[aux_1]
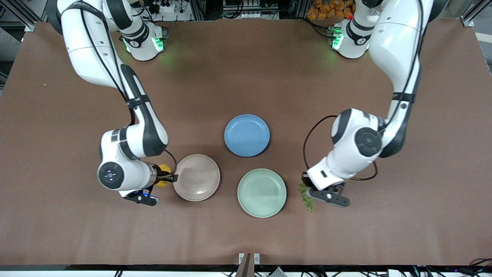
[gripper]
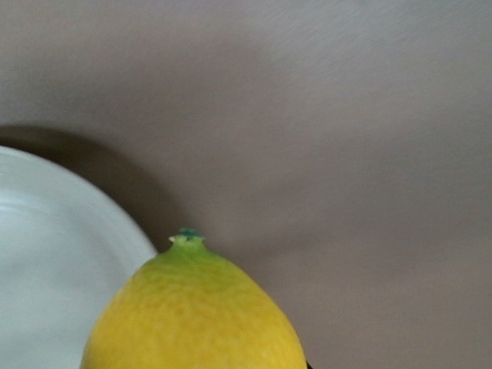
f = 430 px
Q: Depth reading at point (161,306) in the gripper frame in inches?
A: 4.1
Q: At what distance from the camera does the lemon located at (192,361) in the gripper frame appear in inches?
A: 3.7
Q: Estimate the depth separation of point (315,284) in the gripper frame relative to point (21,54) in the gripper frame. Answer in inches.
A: 1.4
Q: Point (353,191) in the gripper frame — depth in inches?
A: 8.6
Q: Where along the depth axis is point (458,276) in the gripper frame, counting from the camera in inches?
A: 9.2
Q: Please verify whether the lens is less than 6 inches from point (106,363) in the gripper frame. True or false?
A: True
